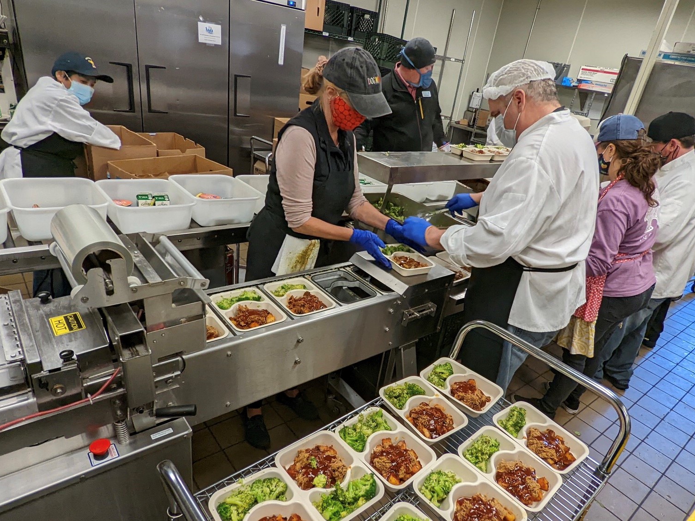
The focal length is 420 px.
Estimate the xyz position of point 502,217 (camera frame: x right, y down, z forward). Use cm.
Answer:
(64, -17, 172)

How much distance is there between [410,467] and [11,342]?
4.03 feet

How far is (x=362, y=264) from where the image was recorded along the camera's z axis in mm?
2158

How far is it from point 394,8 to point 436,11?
1.00 meters

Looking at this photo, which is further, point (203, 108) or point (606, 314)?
point (203, 108)

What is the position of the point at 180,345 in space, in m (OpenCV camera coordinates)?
(-0.52, 0.27, 1.32)

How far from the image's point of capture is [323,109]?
6.53 ft

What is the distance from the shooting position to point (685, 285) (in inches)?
128

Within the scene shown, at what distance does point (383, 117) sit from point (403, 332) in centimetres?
221

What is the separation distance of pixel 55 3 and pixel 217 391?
4.35 m

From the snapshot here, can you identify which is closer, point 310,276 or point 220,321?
point 220,321

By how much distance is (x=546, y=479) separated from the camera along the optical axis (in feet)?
4.80

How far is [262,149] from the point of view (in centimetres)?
552

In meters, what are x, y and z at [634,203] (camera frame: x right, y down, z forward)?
(1.56, -0.31, 2.27)

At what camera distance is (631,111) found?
14.7 feet

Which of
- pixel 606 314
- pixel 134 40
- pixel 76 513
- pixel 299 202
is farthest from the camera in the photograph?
pixel 134 40

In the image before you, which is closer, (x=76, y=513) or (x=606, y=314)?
(x=76, y=513)

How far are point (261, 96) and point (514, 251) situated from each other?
15.1 feet

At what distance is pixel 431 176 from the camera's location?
254 cm

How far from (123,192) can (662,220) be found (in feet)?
11.3

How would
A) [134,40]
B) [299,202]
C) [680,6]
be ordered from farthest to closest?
[680,6]
[134,40]
[299,202]

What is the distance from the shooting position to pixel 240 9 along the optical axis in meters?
4.86

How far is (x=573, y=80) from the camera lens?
740cm
